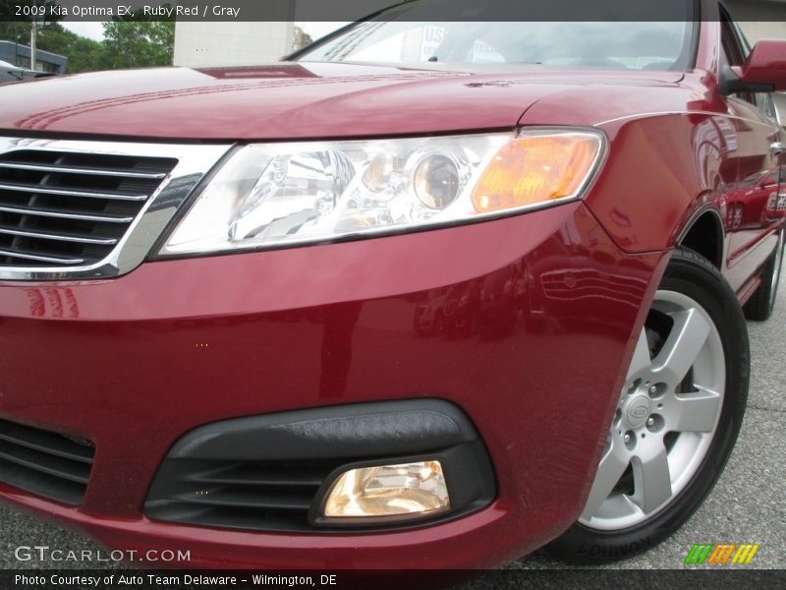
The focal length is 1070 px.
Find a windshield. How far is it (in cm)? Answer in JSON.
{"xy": [514, 44], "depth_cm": 269.0}
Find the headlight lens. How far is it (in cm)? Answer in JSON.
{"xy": [381, 188], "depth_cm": 164.1}
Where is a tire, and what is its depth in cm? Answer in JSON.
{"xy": [667, 417], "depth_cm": 209.3}
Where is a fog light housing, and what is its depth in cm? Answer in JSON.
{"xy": [389, 492], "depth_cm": 165.2}
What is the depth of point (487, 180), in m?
1.642
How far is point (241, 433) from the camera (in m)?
1.584
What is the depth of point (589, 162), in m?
1.682
